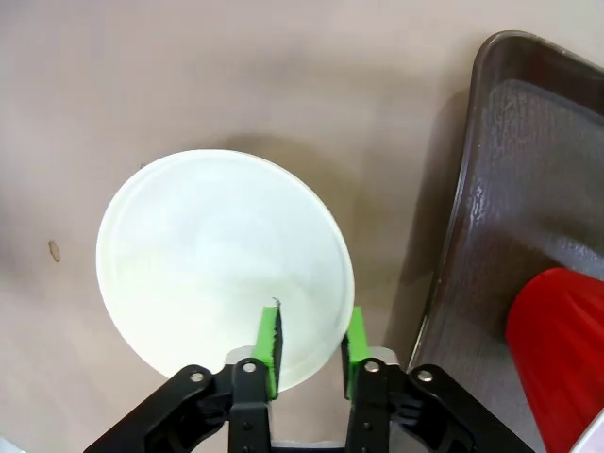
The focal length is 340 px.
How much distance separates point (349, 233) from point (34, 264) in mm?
227

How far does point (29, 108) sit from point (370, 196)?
22.8cm

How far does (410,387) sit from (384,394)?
0.035 ft

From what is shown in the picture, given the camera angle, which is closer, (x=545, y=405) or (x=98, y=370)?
(x=545, y=405)

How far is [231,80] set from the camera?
0.157 metres

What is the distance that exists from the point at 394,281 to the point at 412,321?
0.093 ft

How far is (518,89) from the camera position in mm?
144

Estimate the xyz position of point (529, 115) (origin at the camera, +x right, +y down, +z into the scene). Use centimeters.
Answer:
(11.8, -6.3, 14.7)

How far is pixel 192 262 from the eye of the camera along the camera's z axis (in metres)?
0.159

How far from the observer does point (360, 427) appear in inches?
3.00

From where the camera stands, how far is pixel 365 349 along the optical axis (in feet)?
0.364

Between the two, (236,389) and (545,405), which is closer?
(236,389)

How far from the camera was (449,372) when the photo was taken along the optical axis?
0.191 metres

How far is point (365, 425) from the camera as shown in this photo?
0.255 feet

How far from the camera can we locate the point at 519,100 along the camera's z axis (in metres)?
0.146

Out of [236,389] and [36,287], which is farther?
[36,287]

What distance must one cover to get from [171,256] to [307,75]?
4.27 inches

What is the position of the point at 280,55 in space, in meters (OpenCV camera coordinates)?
(-0.013, -0.087, 0.151)

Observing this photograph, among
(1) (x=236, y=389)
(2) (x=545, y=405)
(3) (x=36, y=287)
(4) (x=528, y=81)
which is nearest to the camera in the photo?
(1) (x=236, y=389)

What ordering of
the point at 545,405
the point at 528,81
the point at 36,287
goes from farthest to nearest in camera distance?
the point at 36,287
the point at 528,81
the point at 545,405

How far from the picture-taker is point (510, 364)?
18.8 centimetres

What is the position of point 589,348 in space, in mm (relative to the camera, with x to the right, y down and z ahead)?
(111, 45, 96)

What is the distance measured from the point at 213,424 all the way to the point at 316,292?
0.245ft
